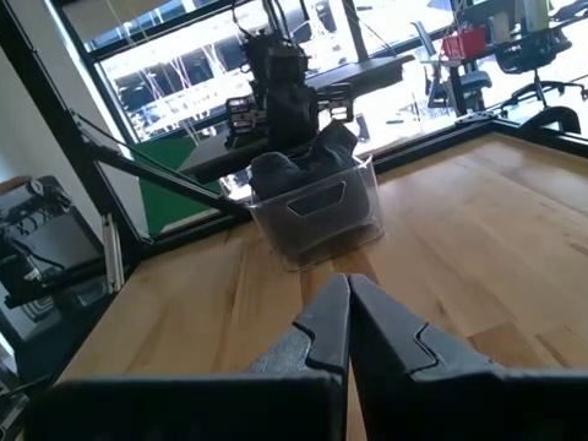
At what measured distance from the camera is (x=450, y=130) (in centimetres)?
78.6

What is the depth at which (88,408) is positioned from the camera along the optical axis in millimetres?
35

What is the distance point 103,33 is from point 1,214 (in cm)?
343.8

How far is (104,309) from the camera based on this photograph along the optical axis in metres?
0.65

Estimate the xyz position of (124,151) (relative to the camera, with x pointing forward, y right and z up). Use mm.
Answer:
(762, -319, 130)

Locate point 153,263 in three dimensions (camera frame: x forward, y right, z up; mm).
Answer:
(757, -262, -82)

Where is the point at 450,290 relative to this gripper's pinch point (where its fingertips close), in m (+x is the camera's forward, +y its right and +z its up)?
(0.264, 0.134, -0.049)

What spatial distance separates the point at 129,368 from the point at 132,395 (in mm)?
486

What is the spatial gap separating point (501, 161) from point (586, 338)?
389 mm

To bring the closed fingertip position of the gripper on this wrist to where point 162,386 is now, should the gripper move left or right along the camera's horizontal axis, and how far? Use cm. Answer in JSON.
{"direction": "left", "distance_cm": 2.8}

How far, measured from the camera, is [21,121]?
3.21 meters

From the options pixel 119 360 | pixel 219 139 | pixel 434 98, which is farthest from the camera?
pixel 434 98

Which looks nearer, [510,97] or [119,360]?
[119,360]

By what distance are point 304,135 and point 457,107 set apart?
268.6 cm

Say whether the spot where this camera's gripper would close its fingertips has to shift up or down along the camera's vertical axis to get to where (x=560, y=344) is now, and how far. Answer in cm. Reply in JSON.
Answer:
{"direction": "down", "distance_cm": 7.1}

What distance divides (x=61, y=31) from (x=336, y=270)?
3.95 m

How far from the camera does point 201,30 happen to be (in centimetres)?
352.9

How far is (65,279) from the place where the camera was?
82.7 cm

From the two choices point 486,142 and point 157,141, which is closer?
point 486,142

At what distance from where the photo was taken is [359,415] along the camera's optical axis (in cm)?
28.7

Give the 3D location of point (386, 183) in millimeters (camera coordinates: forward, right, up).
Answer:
(696, 164, 66)

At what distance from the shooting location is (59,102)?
687 mm

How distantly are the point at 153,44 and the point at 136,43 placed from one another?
151mm

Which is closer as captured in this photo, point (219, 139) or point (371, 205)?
point (371, 205)

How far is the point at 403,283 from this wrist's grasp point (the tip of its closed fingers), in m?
0.32

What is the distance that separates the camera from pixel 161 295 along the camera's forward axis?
609 millimetres

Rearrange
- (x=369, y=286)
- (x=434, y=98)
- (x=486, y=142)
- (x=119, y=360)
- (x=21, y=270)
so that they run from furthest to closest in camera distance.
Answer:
(x=434, y=98) > (x=21, y=270) > (x=486, y=142) > (x=119, y=360) > (x=369, y=286)
